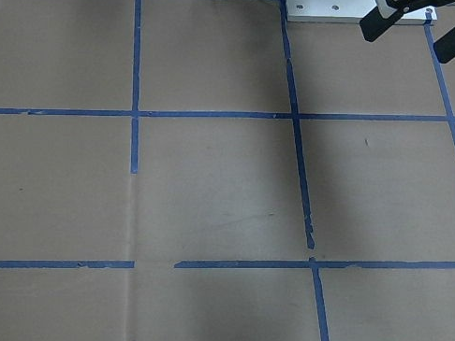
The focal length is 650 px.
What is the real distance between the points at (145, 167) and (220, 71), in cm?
20.8
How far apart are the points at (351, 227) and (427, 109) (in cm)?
24.1
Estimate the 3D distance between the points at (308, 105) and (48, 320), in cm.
49.2
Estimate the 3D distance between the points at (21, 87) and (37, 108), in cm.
5.2
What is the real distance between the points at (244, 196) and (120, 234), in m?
0.180
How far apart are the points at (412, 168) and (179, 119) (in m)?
0.346
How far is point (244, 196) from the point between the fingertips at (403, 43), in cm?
38.4
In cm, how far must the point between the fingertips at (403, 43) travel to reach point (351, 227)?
38.4
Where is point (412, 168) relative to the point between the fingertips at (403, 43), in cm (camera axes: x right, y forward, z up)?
13.9, 37.7, -11.0
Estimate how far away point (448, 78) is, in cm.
103.2
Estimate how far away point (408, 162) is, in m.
0.949
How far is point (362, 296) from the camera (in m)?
0.843
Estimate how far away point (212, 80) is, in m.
1.003
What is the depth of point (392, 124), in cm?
98.4
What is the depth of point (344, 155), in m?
0.946
